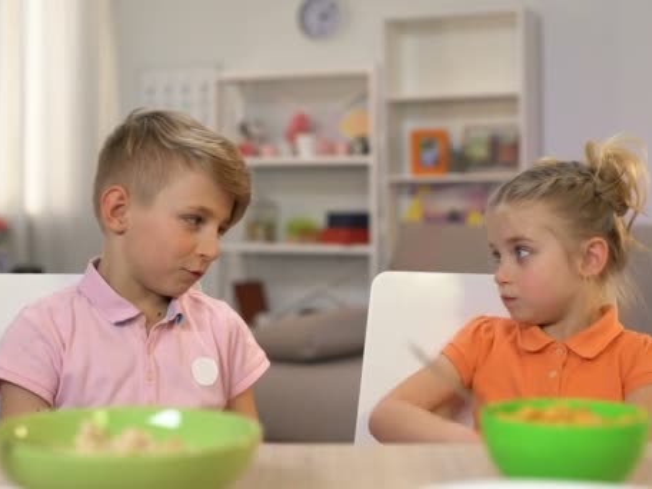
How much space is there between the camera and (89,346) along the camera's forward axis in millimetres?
1365

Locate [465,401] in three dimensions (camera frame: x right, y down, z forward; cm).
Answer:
(19, 21, 147)

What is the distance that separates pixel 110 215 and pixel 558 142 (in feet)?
12.2

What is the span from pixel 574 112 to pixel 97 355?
12.7 feet

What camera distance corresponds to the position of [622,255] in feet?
5.21

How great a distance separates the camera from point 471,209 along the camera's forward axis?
16.3ft

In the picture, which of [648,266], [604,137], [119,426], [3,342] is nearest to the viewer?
[119,426]

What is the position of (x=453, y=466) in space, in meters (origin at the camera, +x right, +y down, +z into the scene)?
(0.10, 0.18, 0.86)

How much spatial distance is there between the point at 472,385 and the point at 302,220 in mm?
3804

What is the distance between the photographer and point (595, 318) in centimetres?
153

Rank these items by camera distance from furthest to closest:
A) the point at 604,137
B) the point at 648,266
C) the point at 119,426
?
1. the point at 604,137
2. the point at 648,266
3. the point at 119,426

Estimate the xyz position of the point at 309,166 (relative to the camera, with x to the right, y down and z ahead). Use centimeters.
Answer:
(-8, -38, 536)

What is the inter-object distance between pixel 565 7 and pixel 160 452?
14.9 ft

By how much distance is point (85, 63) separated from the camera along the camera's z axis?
203 inches

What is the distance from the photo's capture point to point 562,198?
59.8 inches

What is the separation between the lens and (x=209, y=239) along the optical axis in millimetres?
1433

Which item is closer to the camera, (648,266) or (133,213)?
(133,213)

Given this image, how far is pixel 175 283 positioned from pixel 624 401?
60cm

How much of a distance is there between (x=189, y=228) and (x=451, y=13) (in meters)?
3.67

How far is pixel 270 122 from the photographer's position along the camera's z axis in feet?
18.0

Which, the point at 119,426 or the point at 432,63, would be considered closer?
the point at 119,426

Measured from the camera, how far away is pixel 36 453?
2.11 ft

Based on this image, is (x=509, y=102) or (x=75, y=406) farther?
(x=509, y=102)
